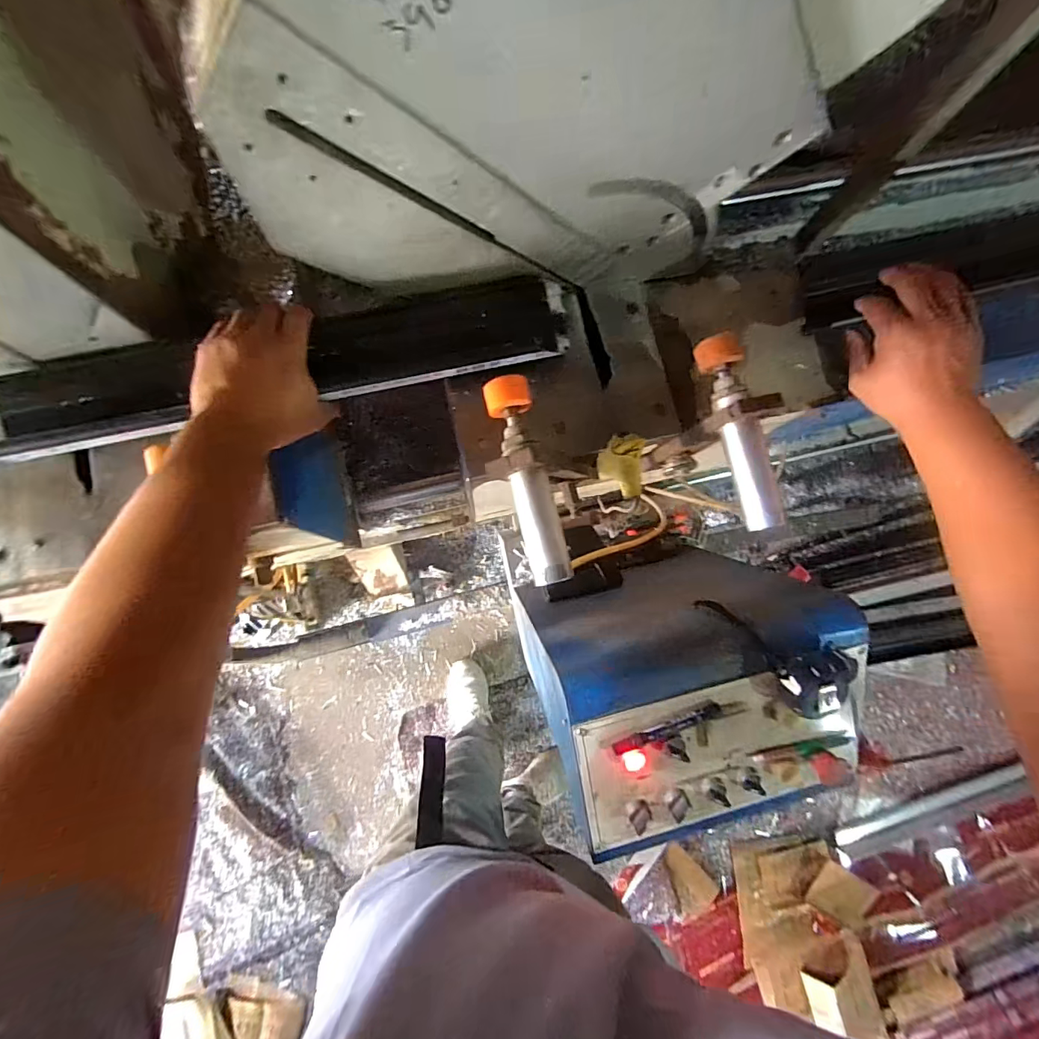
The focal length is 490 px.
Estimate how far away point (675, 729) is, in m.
0.53
